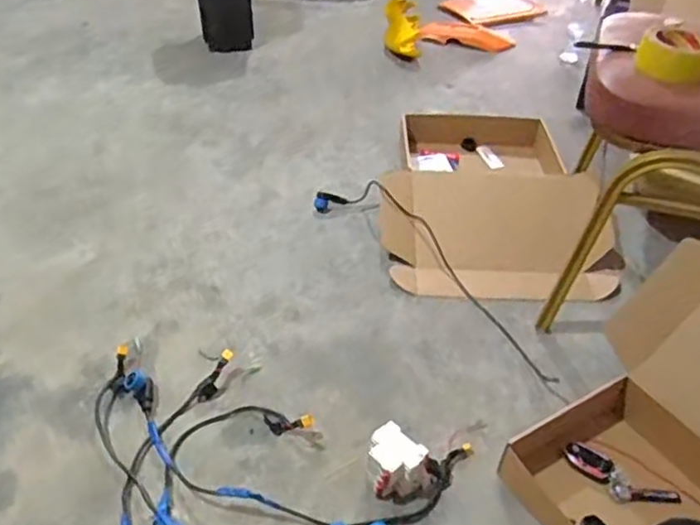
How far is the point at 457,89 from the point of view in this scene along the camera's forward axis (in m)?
2.013

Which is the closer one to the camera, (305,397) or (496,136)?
(305,397)

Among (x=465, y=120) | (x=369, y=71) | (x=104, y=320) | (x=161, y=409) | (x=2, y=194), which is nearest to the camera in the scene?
(x=161, y=409)

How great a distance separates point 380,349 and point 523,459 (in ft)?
1.009

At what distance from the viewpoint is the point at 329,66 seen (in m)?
2.061

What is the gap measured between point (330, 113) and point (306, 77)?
205 mm

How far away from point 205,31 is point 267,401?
143.6cm

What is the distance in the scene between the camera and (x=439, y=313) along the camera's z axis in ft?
4.176

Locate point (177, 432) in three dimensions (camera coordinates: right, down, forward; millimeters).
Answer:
(-269, 266, 1020)

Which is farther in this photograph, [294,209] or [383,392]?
[294,209]

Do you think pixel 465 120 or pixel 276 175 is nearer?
pixel 276 175

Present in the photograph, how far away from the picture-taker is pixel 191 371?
1.111m

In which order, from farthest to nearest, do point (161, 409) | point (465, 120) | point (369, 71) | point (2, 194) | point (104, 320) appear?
point (369, 71)
point (465, 120)
point (2, 194)
point (104, 320)
point (161, 409)

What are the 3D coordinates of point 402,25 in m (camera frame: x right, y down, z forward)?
(0.169, -0.771, 2.150)

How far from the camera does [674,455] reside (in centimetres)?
101.6

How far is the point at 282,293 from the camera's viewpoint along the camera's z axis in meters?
1.264

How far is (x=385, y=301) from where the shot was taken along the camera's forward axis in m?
1.302

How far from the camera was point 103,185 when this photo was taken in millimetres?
1520

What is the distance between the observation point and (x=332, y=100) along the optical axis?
1.874 metres

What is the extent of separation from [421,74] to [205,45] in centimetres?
70.6

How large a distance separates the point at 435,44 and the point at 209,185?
107.0 centimetres

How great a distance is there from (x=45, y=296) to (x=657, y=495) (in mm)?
1104

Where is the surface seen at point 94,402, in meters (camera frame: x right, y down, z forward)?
(-0.414, 0.227, 1.053)
